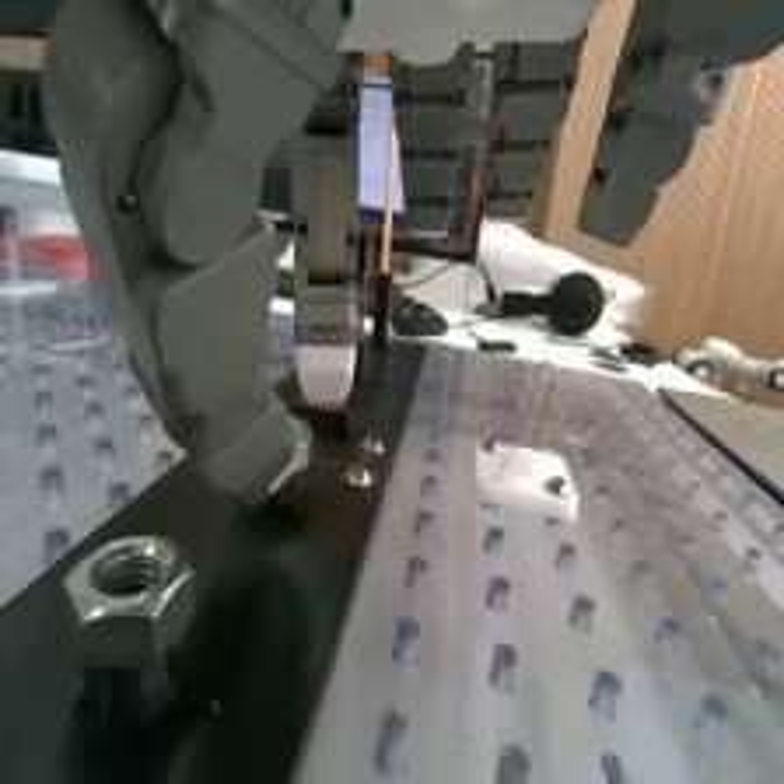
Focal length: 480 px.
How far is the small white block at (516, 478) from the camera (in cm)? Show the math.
Physical span ≈ 3.7 cm
Edges: (477, 470), (576, 490)
Span in the image = √((576 − 477)² + (490 − 470)²) = 101 px
Depth = focal length × physical span ÷ span in the image = 480 × 3.7 ÷ 101 = 17.6 cm
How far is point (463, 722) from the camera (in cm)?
10.0
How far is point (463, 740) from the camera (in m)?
0.096
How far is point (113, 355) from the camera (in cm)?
26.7
